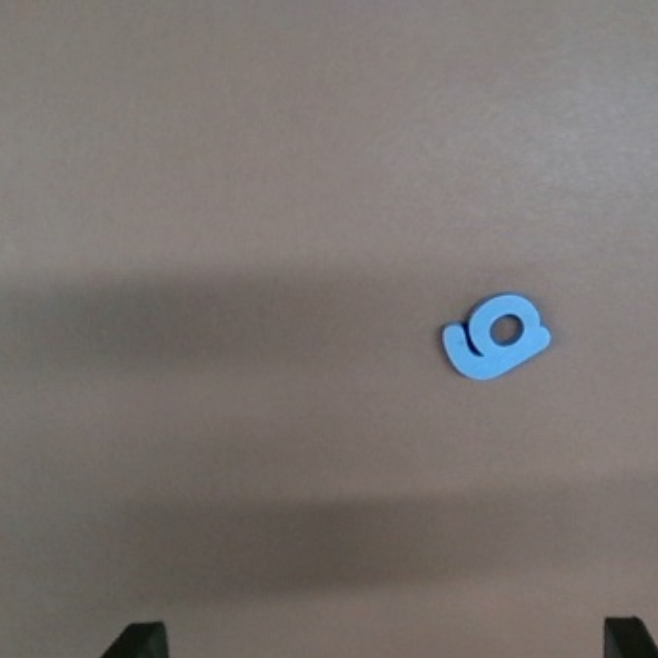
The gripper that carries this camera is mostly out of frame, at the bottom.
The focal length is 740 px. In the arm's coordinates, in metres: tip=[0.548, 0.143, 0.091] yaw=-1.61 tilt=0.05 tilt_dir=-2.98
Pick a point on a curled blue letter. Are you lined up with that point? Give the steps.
Curled blue letter: at (477, 357)
Going straight down, the gripper lands at: (400, 485)
Error right in the image ≈ 0.026 m
Error up in the image ≈ 0.046 m
Image right, in the arm's axes = (cos(yaw), sin(yaw)) = (cos(-1.61), sin(-1.61)) = (-0.039, -0.999)
Image up, in the arm's axes = (-sin(yaw), cos(yaw)) = (0.999, -0.039)
Move = error right × image right + error up × image up = 0.026 × (-0.039, -0.999) + 0.046 × (0.999, -0.039) = (0.045, -0.028) m
Target = tip + move = (0.548, 0.143) + (0.045, -0.028) = (0.593, 0.115) m
Length of the move = √(0.045² + (-0.028)²) = 0.053 m
Lined up (within 0.02 m)? 0.053 ≥ 0.02, so no
